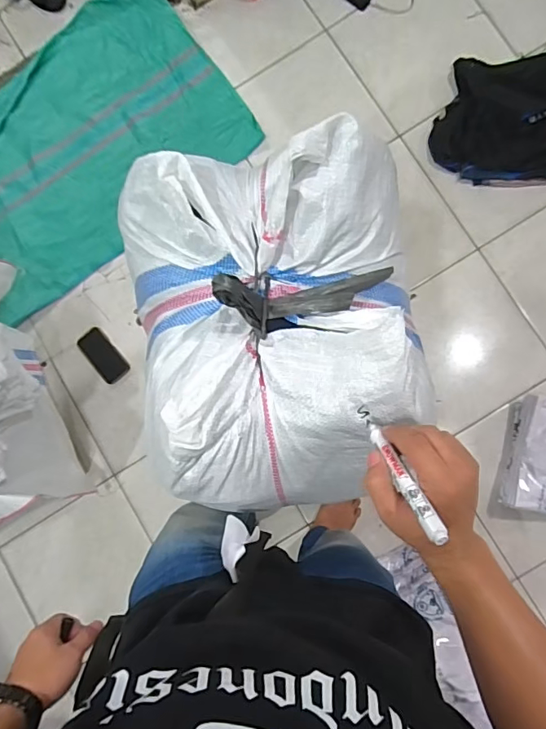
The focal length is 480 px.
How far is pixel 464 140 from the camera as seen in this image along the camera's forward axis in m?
1.384

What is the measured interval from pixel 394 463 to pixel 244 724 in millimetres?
217

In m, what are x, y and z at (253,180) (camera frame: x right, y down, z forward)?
(-0.019, -0.211, 0.580)

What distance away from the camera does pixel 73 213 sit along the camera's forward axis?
156.5 cm

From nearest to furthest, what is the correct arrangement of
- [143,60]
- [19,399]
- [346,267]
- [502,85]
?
1. [346,267]
2. [19,399]
3. [502,85]
4. [143,60]

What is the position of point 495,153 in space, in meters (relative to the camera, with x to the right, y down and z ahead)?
(0.635, -0.594, 1.369)

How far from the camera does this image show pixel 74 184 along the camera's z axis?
1.570 m

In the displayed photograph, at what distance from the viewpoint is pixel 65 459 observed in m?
1.260

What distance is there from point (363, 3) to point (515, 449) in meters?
1.391

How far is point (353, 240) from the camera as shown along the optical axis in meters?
0.535

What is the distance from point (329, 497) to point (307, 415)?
0.152m

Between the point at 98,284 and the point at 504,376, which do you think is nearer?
the point at 504,376

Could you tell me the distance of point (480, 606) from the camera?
14.44 inches

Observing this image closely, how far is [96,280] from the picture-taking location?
1.490 m

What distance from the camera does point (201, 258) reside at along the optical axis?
55.2 cm

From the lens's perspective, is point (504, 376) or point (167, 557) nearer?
point (167, 557)

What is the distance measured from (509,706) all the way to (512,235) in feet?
4.191

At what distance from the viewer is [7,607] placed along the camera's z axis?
141.5 cm

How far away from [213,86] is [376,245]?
122.6cm

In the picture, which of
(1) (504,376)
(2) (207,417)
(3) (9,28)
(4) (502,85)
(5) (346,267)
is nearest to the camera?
(2) (207,417)

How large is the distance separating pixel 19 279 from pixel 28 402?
53.0 cm

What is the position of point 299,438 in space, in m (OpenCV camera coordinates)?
(0.030, 0.080, 0.505)

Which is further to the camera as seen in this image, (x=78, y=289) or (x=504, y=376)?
(x=78, y=289)
